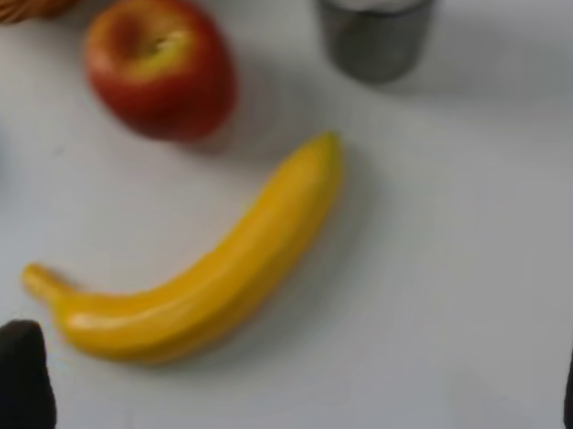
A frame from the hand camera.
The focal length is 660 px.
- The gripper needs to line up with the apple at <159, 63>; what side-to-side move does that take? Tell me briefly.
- Close to 6.6 cm left.
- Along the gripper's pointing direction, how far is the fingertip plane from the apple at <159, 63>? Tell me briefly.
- Close to 22.9 cm.
